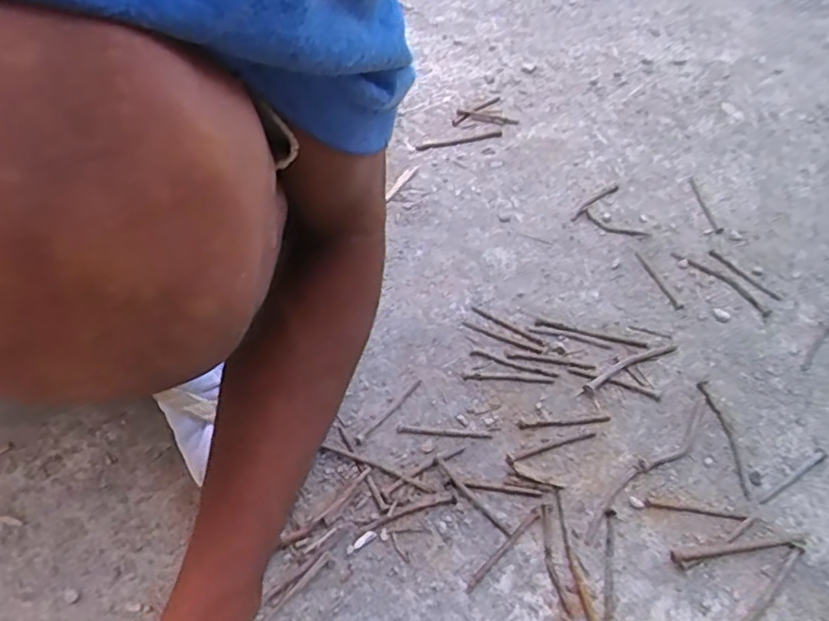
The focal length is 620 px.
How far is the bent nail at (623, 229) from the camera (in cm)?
62.1
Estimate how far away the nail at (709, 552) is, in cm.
43.1
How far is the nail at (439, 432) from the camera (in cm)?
48.0
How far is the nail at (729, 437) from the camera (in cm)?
48.6
